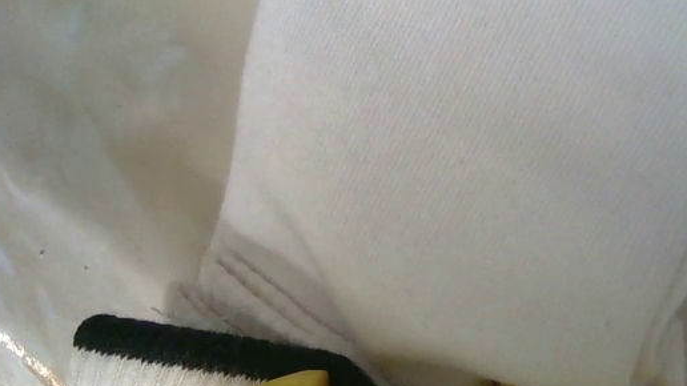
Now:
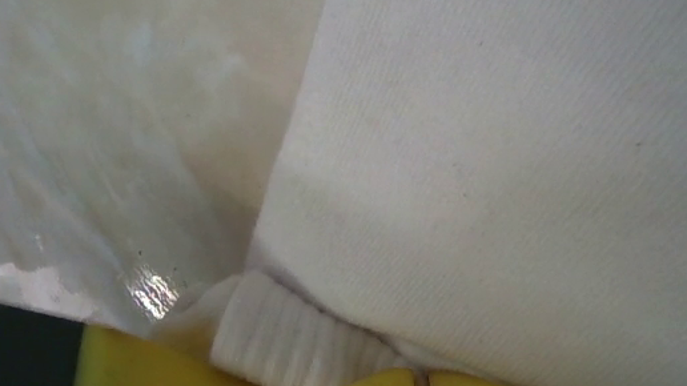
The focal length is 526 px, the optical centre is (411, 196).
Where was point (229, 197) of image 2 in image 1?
[160, 188]
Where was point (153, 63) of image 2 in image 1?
[81, 52]
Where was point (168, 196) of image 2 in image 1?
[86, 189]
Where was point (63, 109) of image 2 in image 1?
out of view
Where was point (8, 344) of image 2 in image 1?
moved
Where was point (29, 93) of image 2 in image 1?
out of view
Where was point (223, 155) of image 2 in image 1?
[156, 145]
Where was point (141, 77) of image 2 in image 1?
[64, 66]
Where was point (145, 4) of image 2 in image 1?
out of view
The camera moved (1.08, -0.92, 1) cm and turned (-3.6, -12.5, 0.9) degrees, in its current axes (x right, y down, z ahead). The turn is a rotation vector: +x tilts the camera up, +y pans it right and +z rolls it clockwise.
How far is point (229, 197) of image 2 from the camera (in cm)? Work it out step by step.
Match in image 1: (160, 188)
Lens distortion: small
Corrected for the turn = (160, 188) rotated by (3.6, 12.5, -0.9) degrees = (289, 159)
Shift in x = 289 − 229 = 60 px
Pixels from centre = 289 − 411 = -122 px
Depth = (focal length × move right − pixels from centre × move ahead) ÷ shift = (526 × 1.08 − (-122) × 1) ÷ 60 = (568.08 − (-122)) ÷ 60 = 690.08 ÷ 60 = 11.5 cm
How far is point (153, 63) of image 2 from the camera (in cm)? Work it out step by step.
Match in image 1: (81, 52)
Lens distortion: small
Corrected for the turn = (81, 52) rotated by (3.6, 12.5, -0.9) degrees = (217, 36)
Shift in x = 217 − 153 = 64 px
Pixels from centre = 217 − 411 = -194 px
Depth = (focal length × move right − pixels from centre × move ahead) ÷ shift = (526 × 1.08 − (-194) × 1) ÷ 64 = (568.08 − (-194)) ÷ 64 = 762.08 ÷ 64 = 11.9 cm
